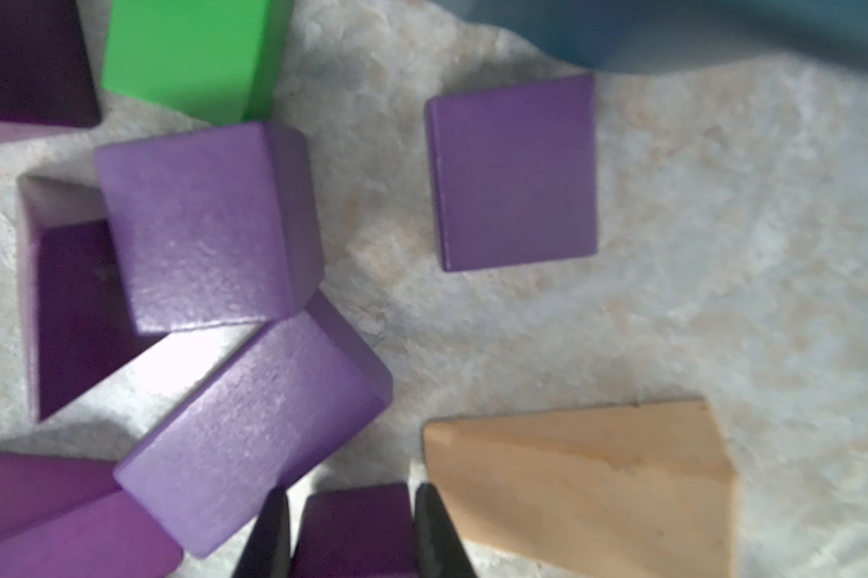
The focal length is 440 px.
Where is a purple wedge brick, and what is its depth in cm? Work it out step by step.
Location: (299, 391)
Edge pixels: (212, 377), (300, 478)
Apparent size = √((300 - 212)² + (478 - 377)²) = 134 px
Physical size ≈ 2.7 cm
Depth = focal length · physical size / apparent size = 440 · 2.7 / 134 = 8.9 cm
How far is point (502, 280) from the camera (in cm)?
9.1
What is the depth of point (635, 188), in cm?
8.6
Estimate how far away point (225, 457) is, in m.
0.092
